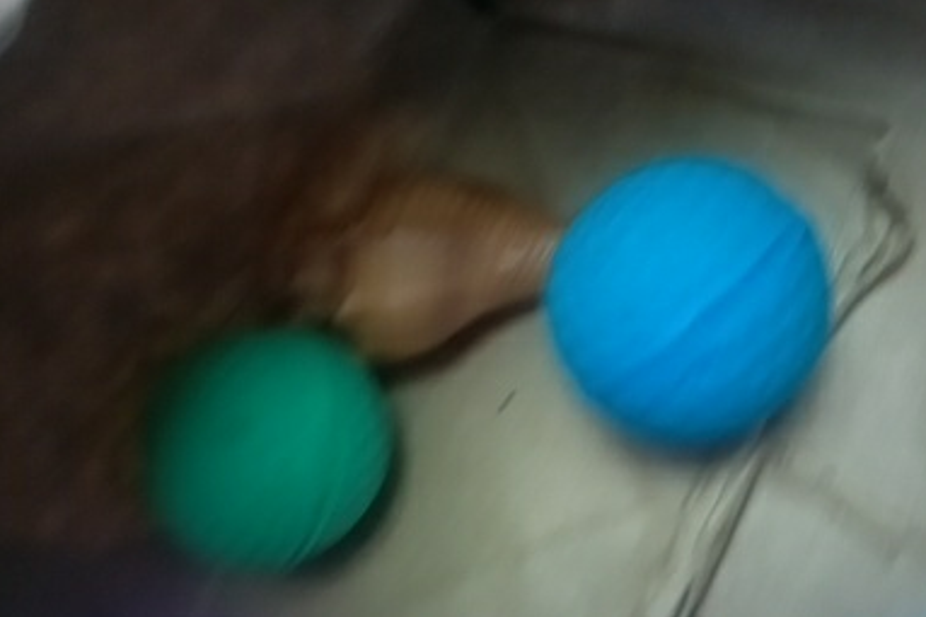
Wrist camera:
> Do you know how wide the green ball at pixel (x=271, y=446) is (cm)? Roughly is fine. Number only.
4
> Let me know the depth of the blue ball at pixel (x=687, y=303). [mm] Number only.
103
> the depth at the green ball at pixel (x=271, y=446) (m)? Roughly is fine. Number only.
0.12
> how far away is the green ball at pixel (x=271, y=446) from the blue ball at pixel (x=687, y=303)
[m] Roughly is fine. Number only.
0.07
